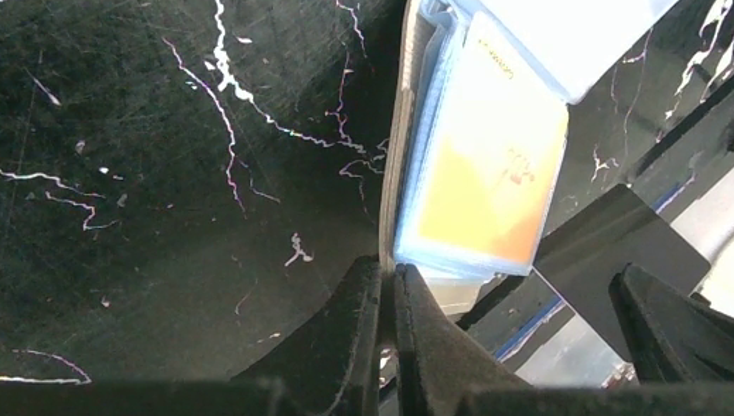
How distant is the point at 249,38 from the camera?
12.3 cm

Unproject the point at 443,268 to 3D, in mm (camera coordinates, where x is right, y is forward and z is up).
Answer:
(21, 164, -16)

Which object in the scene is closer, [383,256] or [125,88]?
[125,88]

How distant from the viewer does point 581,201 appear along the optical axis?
1.011 feet

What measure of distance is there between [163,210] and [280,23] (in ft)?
0.158

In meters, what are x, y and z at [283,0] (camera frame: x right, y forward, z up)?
(-0.016, 0.122, 0.041)

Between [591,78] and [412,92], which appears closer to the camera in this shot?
[412,92]

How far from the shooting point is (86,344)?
14.7 centimetres

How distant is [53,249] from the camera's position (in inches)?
4.93

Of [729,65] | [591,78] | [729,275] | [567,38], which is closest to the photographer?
[567,38]

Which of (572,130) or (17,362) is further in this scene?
(572,130)

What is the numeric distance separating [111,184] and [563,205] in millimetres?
227

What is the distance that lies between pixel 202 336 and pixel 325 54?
87 mm

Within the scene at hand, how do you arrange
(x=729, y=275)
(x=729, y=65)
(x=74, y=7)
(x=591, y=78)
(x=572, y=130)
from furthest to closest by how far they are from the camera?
(x=729, y=275), (x=729, y=65), (x=572, y=130), (x=591, y=78), (x=74, y=7)

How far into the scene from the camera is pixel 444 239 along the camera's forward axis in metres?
0.156

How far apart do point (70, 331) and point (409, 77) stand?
97 millimetres

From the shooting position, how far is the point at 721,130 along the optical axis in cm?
40.1

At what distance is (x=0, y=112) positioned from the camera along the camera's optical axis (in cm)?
10.2

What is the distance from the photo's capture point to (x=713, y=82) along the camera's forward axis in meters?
0.327

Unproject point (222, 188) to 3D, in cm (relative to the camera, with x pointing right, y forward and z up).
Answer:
(-3.3, 14.4, 0.5)

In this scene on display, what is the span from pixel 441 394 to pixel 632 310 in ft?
0.584

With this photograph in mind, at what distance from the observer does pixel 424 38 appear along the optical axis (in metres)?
0.146
